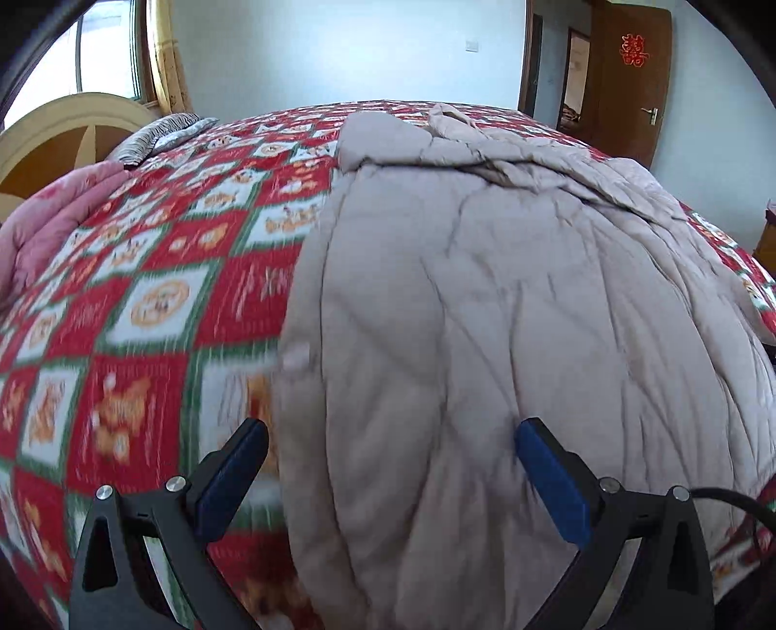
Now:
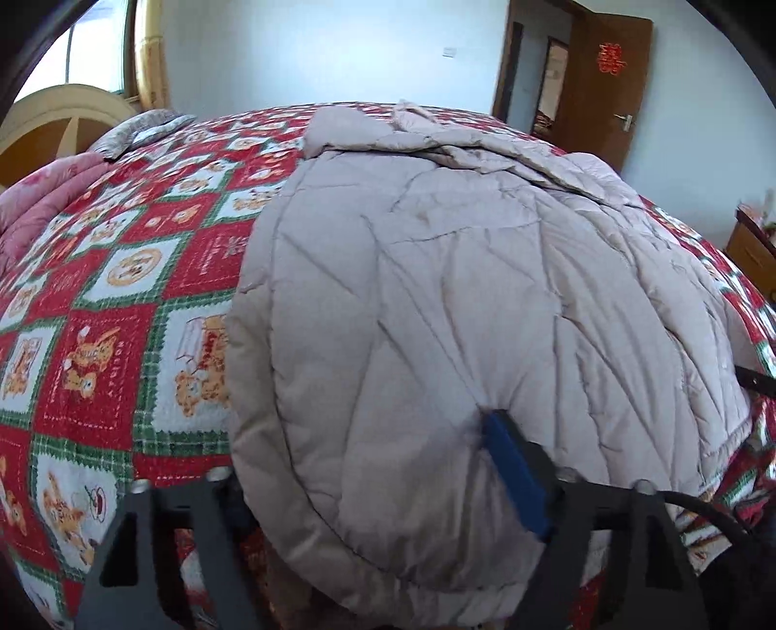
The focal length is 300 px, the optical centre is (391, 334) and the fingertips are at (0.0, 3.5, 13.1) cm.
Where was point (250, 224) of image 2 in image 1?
[287, 253]
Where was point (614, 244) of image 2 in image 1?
[669, 275]
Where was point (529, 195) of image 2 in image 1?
[586, 221]
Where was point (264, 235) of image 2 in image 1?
[307, 282]
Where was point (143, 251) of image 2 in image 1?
[168, 283]
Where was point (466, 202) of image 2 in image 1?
[526, 238]
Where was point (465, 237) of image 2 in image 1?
[530, 288]
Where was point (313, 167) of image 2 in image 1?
[352, 186]
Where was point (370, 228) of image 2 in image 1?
[426, 273]
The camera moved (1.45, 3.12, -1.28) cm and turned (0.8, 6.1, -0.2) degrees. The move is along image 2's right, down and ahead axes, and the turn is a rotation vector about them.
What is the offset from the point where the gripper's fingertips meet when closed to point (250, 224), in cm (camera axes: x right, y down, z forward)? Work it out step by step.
Same point in image 1: (287, 253)
Lens distortion: too large to triangulate
Depth by eye ≈ 22.0 cm
Right of the camera ≈ -11.8 cm
Down from the camera ≈ -9.3 cm
From the fingertips = (right, down, depth) - fingertips = (-11.8, -9.3, 22.0) - (0.0, 3.5, 13.1) = (-11.8, -12.8, 8.9) cm
Would closing now pinch that exact spot? no
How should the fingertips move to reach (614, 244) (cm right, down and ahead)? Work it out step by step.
Same point in image 1: (669, 275)
Lens distortion: too large to triangulate
Depth by eye ≈ 19.4 cm
Right of the camera ≈ 19.0 cm
Down from the camera ≈ -7.7 cm
From the fingertips = (right, down, depth) - fingertips = (19.0, -7.7, 19.4) - (0.0, 3.5, 13.1) = (19.0, -11.2, 6.3) cm
Would closing now pinch that exact spot? no
